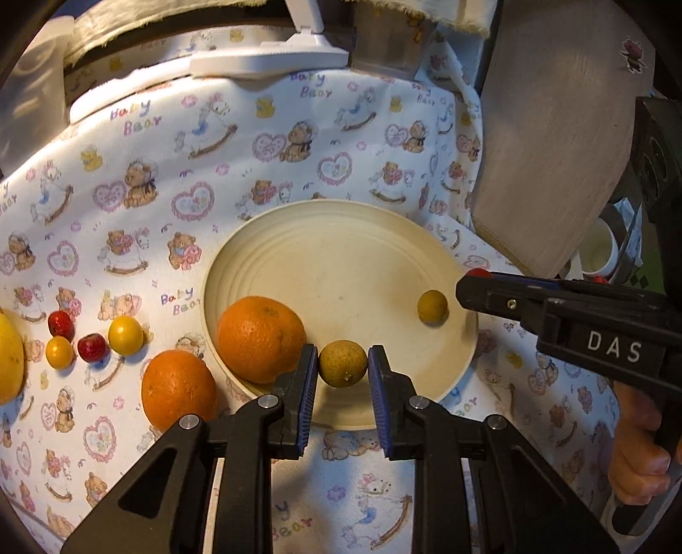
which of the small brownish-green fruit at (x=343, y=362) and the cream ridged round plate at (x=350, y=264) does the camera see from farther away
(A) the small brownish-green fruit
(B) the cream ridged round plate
B
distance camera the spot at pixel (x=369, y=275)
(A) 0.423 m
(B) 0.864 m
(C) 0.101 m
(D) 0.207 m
D
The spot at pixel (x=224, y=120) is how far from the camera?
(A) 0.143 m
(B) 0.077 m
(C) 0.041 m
A
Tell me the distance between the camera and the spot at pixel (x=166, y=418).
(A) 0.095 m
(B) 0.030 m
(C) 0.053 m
A
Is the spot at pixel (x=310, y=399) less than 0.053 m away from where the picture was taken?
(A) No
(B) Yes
A
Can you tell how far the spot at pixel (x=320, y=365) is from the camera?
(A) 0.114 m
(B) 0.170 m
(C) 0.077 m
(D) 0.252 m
A
